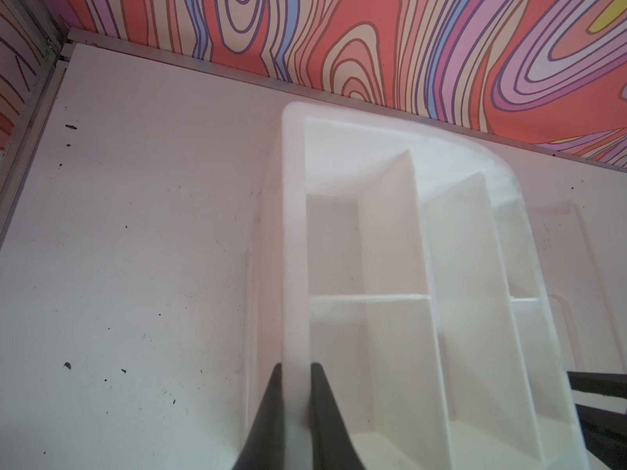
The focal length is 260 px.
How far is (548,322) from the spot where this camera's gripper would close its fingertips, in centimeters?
17.2

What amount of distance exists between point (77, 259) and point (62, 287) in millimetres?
30

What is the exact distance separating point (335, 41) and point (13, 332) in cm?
52.3

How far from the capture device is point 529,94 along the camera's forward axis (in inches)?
18.93

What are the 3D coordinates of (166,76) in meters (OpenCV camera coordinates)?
(-0.220, -0.222, 0.373)

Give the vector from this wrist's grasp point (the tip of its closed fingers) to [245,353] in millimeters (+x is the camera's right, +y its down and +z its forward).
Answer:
(-77, 84, 217)

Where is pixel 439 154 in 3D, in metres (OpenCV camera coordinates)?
(0.080, -0.049, 0.174)

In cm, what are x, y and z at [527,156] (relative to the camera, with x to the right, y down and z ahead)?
(42.3, -14.8, 55.3)

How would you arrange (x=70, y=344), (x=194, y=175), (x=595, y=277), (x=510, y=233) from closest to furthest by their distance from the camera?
(x=510, y=233)
(x=70, y=344)
(x=194, y=175)
(x=595, y=277)

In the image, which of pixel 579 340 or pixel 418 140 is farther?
pixel 579 340

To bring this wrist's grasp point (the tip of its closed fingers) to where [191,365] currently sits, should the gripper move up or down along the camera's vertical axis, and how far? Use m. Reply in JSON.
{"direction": "down", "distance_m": 0.090}

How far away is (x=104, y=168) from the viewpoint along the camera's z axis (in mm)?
316

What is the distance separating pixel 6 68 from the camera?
1.033 feet

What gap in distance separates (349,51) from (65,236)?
0.45m

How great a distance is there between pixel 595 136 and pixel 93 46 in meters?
0.92

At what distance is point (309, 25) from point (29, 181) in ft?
1.34

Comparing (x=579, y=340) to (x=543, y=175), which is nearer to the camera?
(x=579, y=340)

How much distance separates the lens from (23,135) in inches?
12.71

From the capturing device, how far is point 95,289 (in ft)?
0.93

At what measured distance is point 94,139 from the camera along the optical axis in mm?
321

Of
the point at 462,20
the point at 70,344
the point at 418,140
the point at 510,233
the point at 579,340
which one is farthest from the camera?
the point at 579,340

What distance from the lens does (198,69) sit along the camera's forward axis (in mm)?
401

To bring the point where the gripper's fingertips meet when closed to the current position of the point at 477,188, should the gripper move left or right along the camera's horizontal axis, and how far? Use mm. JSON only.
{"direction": "right", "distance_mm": 120}

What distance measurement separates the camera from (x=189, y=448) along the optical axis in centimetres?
27.4

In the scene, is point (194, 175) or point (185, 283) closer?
point (185, 283)

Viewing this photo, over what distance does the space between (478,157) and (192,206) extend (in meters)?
0.31

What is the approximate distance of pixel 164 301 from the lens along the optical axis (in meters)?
0.30
